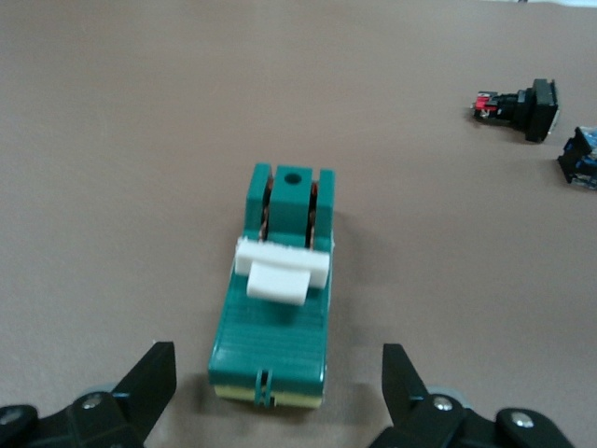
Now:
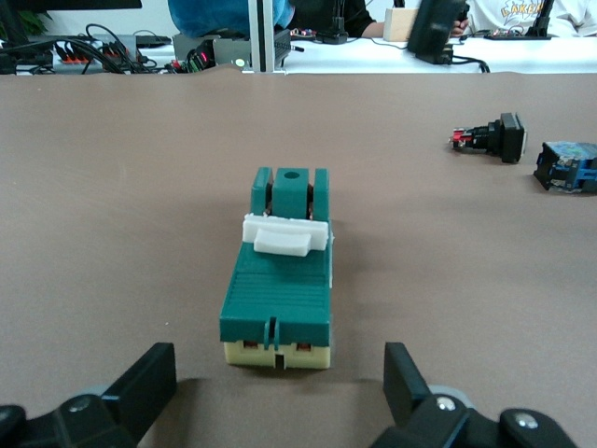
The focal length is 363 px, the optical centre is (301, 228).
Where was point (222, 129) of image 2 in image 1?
[217, 69]
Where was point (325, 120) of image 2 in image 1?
[334, 64]
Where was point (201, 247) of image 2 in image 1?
[191, 241]
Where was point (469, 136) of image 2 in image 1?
[494, 106]
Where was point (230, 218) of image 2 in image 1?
[224, 203]
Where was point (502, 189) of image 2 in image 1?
[520, 179]
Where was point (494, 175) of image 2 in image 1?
[515, 157]
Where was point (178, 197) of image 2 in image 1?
[166, 168]
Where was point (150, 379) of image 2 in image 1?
on the gripper
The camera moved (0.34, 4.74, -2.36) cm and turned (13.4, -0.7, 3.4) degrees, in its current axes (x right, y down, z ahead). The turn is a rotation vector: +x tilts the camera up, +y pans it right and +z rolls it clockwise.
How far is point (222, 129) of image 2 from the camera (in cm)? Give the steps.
Same point in image 1: (217, 69)
Lens distortion: small
Without the rotation = (217, 69) rotated by (-13.4, 0.7, -3.4) degrees = (221, 167)
Parallax in y = 167 - 129 = 38 px
Pixels from centre = 167 - 228 = -61 px
Depth = (focal length * move down - pixels from centre * move ahead) / parallax = (363 * 4.74 - (-61) * (-2.36)) / 38 = (1720.62 - 143.96) / 38 = 1576.66 / 38 = 41.5 cm
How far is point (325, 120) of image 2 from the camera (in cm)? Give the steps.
Same point in image 1: (334, 64)
Lens distortion: small
Without the rotation = (334, 64) rotated by (-13.4, 0.7, -3.4) degrees = (329, 156)
Parallax in y = 156 - 120 = 36 px
Pixels from centre = 156 - 228 = -72 px
Depth = (focal length * move down - pixels from centre * move ahead) / parallax = (363 * 4.74 - (-72) * (-2.36)) / 36 = (1720.62 - 169.92) / 36 = 1550.7 / 36 = 43.1 cm
